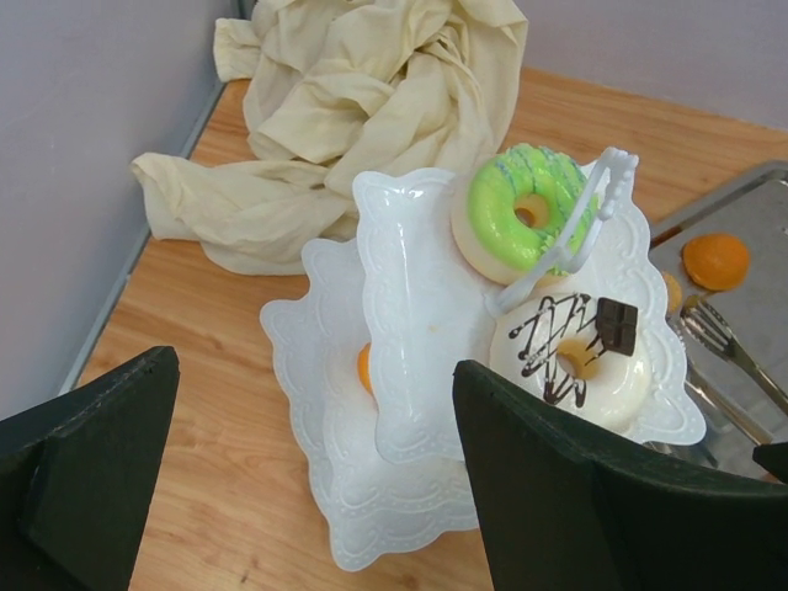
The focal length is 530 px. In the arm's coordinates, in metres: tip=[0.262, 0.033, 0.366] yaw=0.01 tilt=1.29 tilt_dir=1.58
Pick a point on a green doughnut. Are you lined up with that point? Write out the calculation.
Green doughnut: at (531, 171)
Going straight down, the gripper lands at: (318, 482)
Gap right in the picture ≈ 0.096 m
Gap up in the picture ≈ 0.110 m
Picture right, in the arm's axes = (cos(yaw), sin(yaw)) = (cos(0.01), sin(0.01)) = (1.000, 0.010)
Picture up, in the arm's axes = (-sin(yaw), cos(yaw)) = (-0.010, 1.000)
Move = gap right · picture right + gap up · picture up = 0.096 · (1.000, 0.010) + 0.110 · (-0.010, 1.000) = (0.095, 0.111) m
Goal = tip + move = (0.262, 0.033) + (0.095, 0.111) = (0.357, 0.144) m
Distance to move = √(0.095² + 0.111²) = 0.146 m
Lined up (within 0.02 m)? 0.146 ≥ 0.02, so no
